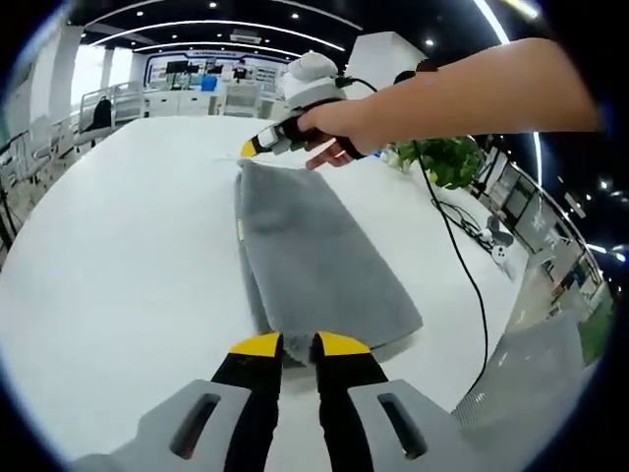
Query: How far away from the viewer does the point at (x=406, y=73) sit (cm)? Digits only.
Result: 117.8
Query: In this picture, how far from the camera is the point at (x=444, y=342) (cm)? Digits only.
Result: 20.7
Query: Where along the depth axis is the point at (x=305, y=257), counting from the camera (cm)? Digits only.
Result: 23.9
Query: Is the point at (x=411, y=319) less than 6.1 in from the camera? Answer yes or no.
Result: no
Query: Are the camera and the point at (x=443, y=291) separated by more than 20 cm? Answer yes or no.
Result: yes
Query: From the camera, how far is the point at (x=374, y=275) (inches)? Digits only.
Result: 9.5
